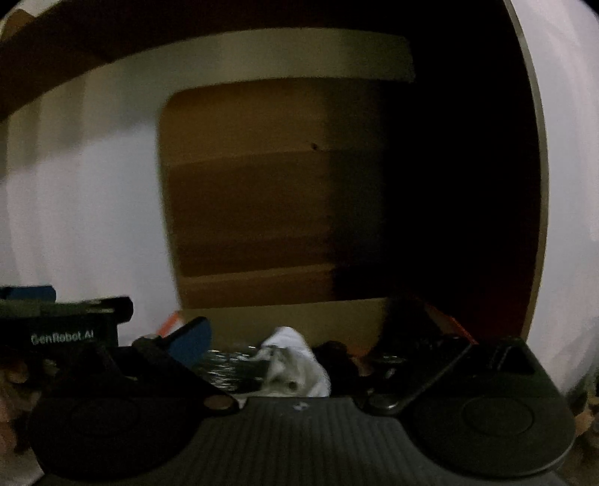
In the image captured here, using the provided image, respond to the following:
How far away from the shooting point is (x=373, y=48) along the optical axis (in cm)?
29.3

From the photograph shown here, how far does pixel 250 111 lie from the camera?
289mm

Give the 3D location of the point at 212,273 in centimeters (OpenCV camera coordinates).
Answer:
(-11.0, 2.1, 32.8)

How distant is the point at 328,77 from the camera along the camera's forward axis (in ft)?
0.95

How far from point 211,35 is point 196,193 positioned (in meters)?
0.21

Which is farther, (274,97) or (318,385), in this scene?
(274,97)

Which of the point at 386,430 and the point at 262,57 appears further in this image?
the point at 262,57

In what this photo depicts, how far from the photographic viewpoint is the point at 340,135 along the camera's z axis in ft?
1.01

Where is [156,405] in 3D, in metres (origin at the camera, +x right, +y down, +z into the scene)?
(-0.034, 0.034, 0.051)

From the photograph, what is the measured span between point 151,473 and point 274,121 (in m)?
0.32

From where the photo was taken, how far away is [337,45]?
290 mm

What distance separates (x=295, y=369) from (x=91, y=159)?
370mm

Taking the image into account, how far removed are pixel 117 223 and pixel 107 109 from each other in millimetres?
162

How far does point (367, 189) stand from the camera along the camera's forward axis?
0.33 meters

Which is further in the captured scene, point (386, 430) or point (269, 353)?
point (269, 353)

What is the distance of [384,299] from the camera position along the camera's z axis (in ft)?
0.99

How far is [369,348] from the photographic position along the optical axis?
0.31 meters
